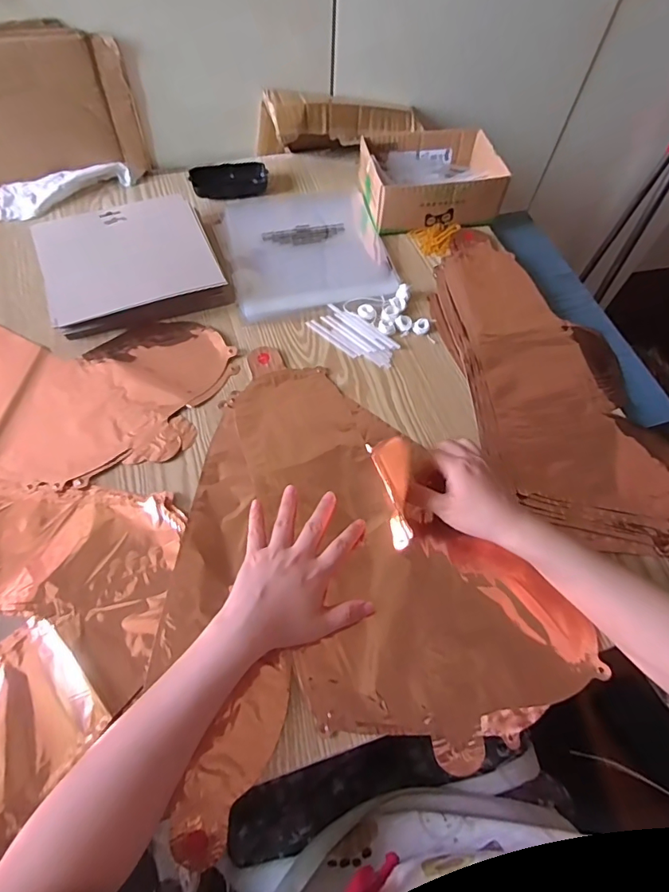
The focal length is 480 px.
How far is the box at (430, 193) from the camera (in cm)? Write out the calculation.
Endpoints: (359, 185), (510, 173)
Actual size ≈ 22.2 cm
Apparent size = √((510 - 359)² + (185 - 173)²) = 151 px
Depth = focal length · actual size / apparent size = 480 · 22.2 / 151 = 70.6 cm
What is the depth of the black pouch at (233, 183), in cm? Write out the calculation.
Endpoints: (188, 179), (268, 173)
Actual size ≈ 11.7 cm
Apparent size = √((268 - 188)² + (179 - 173)²) = 80 px
Depth = focal length · actual size / apparent size = 480 · 11.7 / 80 = 70.2 cm
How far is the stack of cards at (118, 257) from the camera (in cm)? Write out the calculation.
Endpoints: (44, 287), (213, 248)
Actual size ≈ 21.3 cm
Apparent size = √((213 - 44)² + (287 - 248)²) = 173 px
Depth = focal length · actual size / apparent size = 480 · 21.3 / 173 = 59.1 cm
